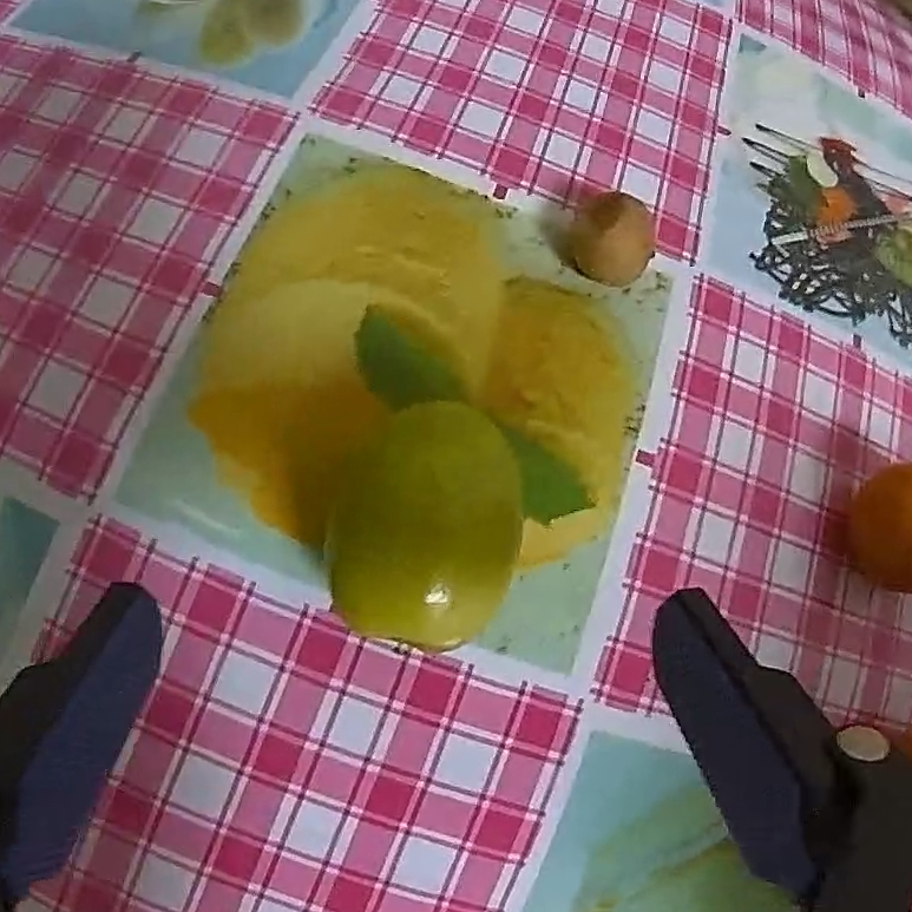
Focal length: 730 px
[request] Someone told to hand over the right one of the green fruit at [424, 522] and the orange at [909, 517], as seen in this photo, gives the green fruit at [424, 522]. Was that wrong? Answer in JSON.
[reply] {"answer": "yes"}
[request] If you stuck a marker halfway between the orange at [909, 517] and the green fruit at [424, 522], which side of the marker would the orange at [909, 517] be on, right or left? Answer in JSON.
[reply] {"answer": "right"}
